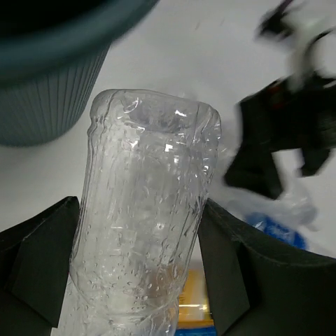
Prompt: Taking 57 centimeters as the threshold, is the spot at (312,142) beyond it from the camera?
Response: No.

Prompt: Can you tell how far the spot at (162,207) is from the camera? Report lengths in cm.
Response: Approximately 12 centimeters.

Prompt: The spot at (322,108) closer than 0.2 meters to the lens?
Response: No.

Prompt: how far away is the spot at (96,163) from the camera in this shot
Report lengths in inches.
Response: It's about 5 inches away.

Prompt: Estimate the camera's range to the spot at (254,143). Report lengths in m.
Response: About 0.26 meters from the camera.

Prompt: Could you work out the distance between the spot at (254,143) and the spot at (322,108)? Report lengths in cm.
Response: approx 6 centimeters

